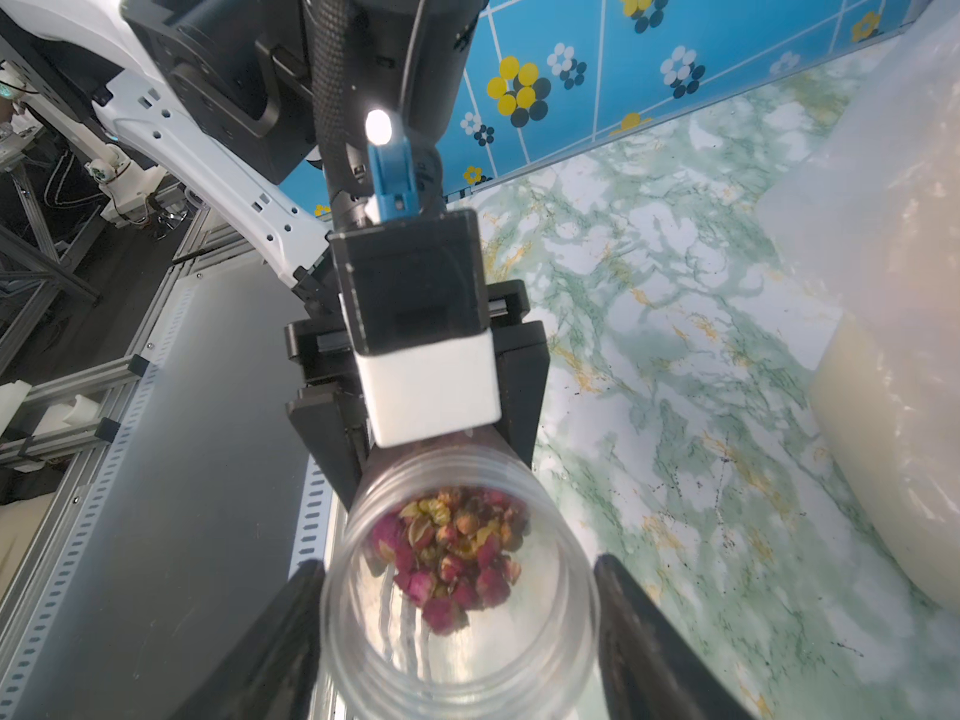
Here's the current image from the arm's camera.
[INFO] Euclidean distance to the plastic bag at (878, 218) from fingertips: 20.0 cm
